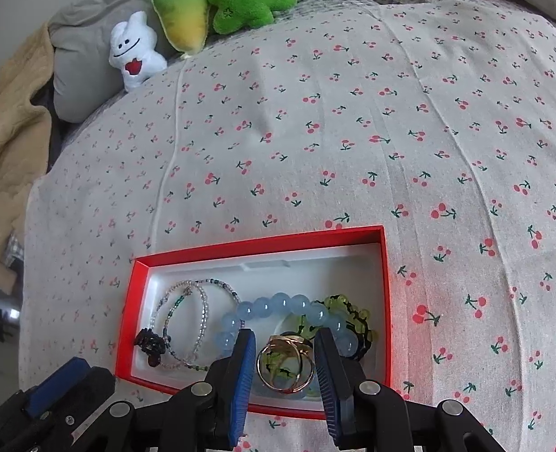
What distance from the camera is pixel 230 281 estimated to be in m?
0.172

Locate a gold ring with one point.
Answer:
(284, 370)

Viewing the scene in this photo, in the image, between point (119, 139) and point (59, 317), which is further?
point (119, 139)

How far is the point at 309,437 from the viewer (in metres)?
0.136

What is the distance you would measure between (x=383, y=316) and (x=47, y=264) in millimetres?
543

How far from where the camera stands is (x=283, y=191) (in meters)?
0.225

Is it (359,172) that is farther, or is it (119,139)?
(119,139)

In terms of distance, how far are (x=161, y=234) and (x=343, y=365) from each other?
0.229 metres

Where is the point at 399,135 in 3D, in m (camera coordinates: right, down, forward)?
(0.106, -0.084, 0.219)

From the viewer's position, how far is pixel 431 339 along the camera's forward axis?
0.454ft

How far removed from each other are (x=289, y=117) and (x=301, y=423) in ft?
0.881

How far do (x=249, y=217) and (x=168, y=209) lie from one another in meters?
0.102

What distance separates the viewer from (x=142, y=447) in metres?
0.054

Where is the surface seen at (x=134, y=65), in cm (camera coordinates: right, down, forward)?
(-30.1, -35.4, 45.8)

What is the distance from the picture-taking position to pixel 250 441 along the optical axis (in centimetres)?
14.6

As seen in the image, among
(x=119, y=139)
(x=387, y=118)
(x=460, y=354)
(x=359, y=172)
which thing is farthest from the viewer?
(x=119, y=139)

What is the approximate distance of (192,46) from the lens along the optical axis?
0.457 metres

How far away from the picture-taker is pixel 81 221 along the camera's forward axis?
0.354m
